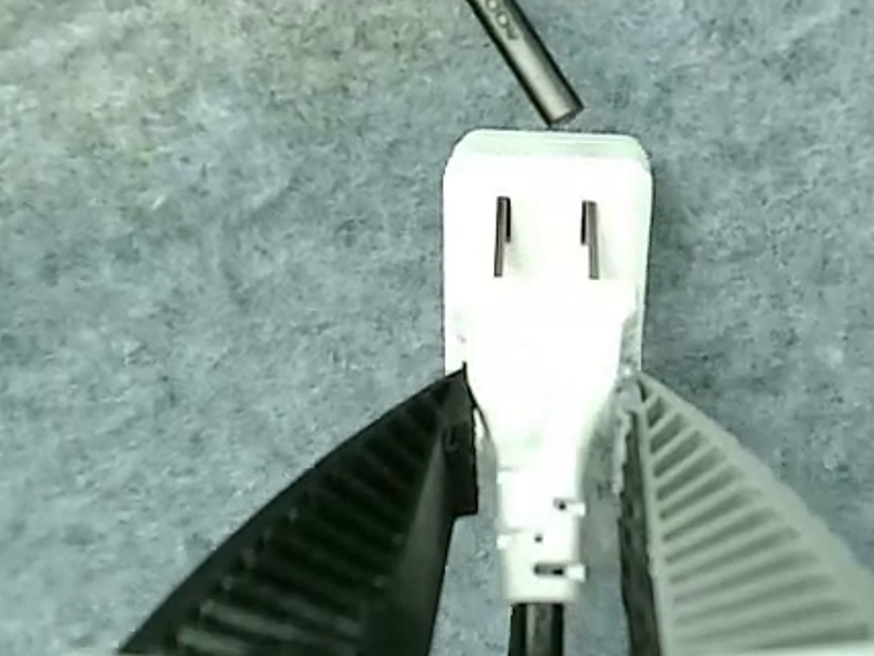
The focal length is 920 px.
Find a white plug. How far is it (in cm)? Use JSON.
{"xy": [548, 274], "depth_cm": 13.5}
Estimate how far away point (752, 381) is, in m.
0.163
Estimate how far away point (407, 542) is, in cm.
10.0
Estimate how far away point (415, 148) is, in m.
0.148
